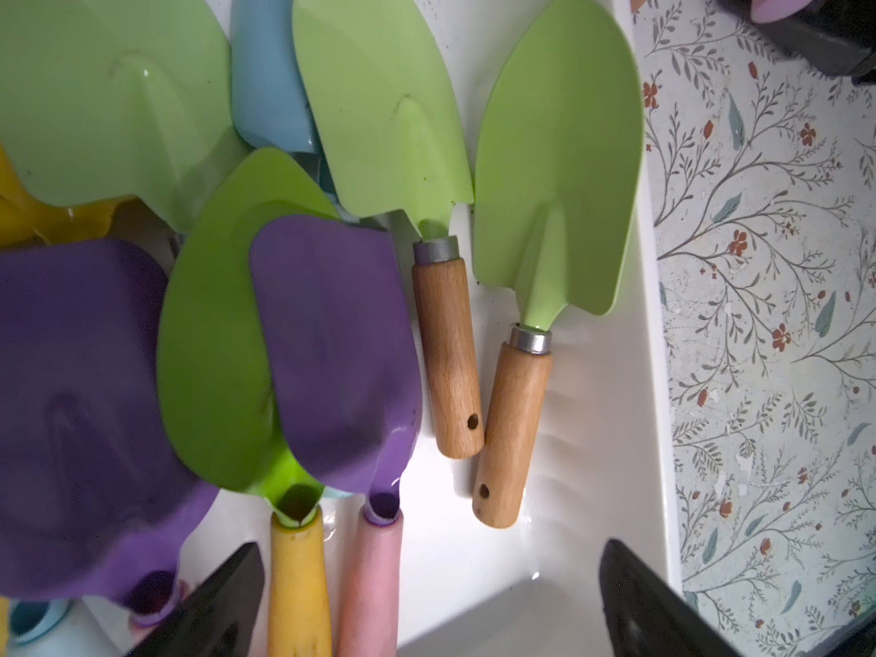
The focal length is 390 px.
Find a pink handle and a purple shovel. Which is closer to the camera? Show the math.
Pink handle: pixel (370, 594), depth ≈ 14.0 cm
Purple shovel: pixel (324, 268), depth ≈ 11.9 cm
Comparison: 11.9 < 14.0
Closer: purple shovel
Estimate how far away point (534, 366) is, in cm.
15.5
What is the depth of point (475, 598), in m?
0.196
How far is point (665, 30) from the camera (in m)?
0.208
